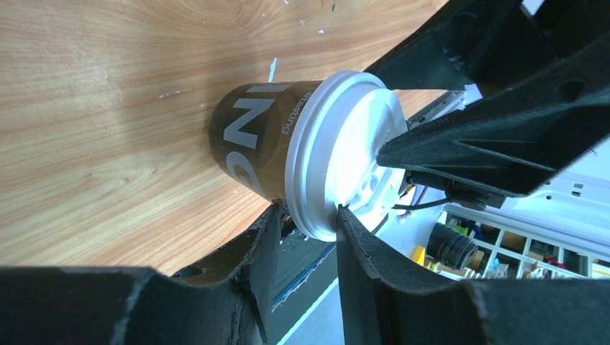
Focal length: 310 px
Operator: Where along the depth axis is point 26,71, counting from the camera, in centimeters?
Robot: Point 26,71 lies at roughly 12.4 cm from the camera.
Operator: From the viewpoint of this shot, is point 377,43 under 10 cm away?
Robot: no
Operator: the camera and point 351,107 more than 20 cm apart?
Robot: no
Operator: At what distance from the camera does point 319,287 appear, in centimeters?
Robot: Point 319,287 appears at a camera distance of 36.8 cm.
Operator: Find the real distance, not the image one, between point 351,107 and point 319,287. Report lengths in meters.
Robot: Straight-line distance, point 351,107 to point 319,287: 0.286 m.
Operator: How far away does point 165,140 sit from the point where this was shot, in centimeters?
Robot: The distance from the camera to point 165,140 is 17.7 cm.
